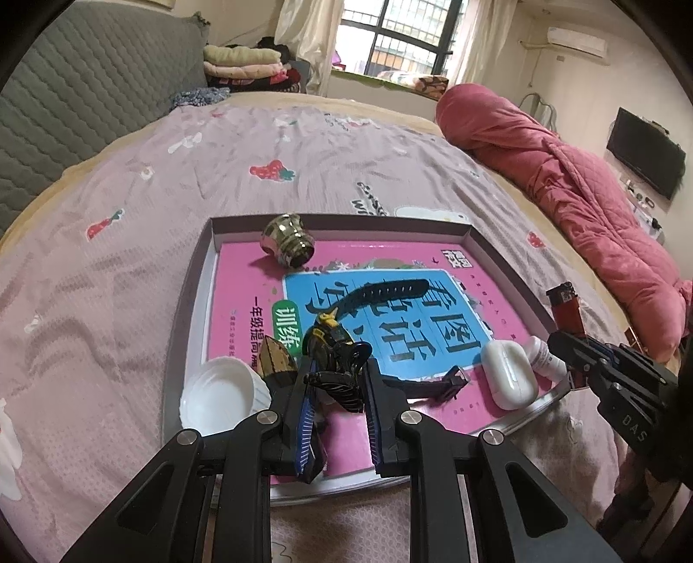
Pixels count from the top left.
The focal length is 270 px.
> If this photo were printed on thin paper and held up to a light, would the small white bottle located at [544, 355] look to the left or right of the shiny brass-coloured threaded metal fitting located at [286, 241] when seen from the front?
right
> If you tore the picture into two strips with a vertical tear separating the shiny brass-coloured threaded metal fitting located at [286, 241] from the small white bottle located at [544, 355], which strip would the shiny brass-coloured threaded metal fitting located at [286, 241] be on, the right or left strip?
left
